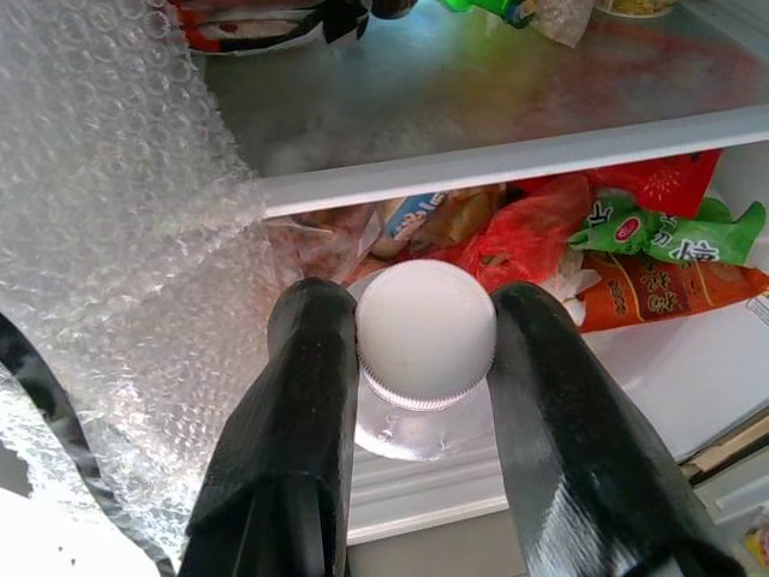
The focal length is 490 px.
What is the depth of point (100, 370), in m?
0.203
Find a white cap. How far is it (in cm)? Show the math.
Location: (425, 315)
Edges: (426, 260), (426, 410)
Apparent size = 410 − 260 = 150 px
True size ≈ 2.9 cm
Distance from the camera = focal length × true size / apparent size = 490 × 2.9 / 150 = 9.5 cm
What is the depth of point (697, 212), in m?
0.474
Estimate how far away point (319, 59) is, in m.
0.477
